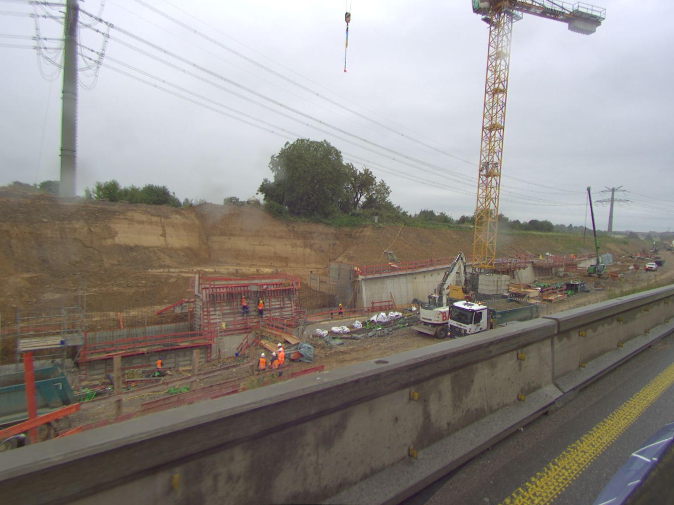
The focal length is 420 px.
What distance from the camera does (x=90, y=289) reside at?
4381 cm

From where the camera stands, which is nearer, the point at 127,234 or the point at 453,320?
the point at 453,320

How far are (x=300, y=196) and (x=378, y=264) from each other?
29203mm

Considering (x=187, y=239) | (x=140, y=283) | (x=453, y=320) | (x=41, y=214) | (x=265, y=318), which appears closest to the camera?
(x=453, y=320)

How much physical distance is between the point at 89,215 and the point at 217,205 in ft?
69.6

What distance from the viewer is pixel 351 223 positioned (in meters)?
69.4

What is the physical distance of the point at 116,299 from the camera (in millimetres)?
42684

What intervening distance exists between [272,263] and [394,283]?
19.6 meters

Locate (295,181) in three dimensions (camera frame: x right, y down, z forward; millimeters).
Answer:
(-7187, -11932, 72060)

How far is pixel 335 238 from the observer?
225 ft

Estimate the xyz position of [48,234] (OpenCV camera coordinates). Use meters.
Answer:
(-34.75, -2.13, 48.29)

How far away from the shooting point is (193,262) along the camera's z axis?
5693 cm

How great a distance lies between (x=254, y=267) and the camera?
61004 millimetres

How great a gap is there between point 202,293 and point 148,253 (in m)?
22.2

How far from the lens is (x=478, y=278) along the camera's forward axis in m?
48.7

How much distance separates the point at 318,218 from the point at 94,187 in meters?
37.2

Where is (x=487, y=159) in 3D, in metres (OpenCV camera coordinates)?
(16.33, -9.74, 46.55)

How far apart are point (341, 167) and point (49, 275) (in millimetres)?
47379

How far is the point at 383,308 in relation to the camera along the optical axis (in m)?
49.9

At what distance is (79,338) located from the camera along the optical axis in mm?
28348

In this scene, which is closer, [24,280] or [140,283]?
[24,280]

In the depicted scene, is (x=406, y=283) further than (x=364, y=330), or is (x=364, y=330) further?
(x=406, y=283)

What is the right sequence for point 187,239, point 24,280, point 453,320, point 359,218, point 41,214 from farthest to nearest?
1. point 359,218
2. point 187,239
3. point 41,214
4. point 24,280
5. point 453,320
